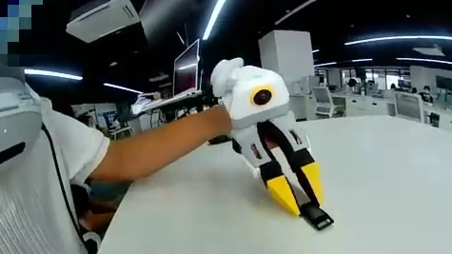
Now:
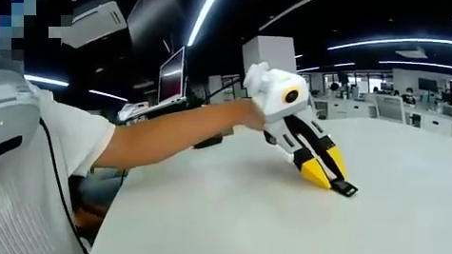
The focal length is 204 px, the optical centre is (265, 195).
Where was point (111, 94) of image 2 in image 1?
[127, 87]
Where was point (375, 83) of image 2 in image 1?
[392, 79]
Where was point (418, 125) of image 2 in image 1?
[436, 124]
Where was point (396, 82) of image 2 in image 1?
[413, 79]
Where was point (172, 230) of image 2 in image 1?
[182, 235]
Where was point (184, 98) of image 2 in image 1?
[199, 92]
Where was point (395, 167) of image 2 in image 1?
[419, 171]
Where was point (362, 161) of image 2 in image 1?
[385, 162]
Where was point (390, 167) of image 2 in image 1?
[414, 171]
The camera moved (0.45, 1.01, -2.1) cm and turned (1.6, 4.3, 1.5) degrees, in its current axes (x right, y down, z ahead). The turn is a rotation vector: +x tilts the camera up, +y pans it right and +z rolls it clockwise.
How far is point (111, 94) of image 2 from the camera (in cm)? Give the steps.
In image 1: (127, 87)
Lens distortion: too large to triangulate
Depth by eye: about 369.9 cm
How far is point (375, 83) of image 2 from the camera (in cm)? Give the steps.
In image 1: (392, 79)
Lens distortion: too large to triangulate
Depth by eye: about 394.6 cm
